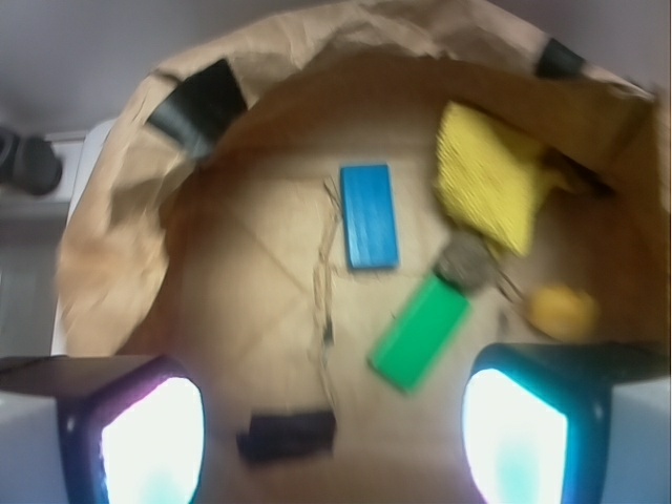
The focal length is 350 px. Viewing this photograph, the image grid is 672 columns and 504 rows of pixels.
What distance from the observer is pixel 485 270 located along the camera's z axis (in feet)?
0.607

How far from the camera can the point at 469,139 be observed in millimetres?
171

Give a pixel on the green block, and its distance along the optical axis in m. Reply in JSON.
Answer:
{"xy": [420, 331], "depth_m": 0.191}

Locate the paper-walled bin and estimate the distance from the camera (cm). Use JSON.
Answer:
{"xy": [116, 242], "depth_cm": 12.0}

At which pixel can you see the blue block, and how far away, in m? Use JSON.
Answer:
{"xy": [369, 215], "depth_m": 0.204}

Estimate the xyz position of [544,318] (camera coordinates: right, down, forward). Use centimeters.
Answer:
(12.3, 3.4, 18.3)

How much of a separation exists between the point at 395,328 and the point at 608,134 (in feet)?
0.444

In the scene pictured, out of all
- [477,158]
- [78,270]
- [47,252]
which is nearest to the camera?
[78,270]

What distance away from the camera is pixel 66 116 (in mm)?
258

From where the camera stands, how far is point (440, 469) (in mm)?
186

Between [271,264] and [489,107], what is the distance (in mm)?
146

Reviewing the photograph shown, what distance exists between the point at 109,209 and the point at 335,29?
11.8 centimetres

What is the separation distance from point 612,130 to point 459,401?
0.153 m

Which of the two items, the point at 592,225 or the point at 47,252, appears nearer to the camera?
the point at 592,225

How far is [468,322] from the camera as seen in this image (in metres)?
0.198

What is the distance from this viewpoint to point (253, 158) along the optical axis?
0.225m

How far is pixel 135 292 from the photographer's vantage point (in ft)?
0.374

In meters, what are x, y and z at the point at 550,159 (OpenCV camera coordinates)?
(0.122, -0.052, 0.175)

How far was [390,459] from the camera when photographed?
0.622ft

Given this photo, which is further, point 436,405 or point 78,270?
point 436,405
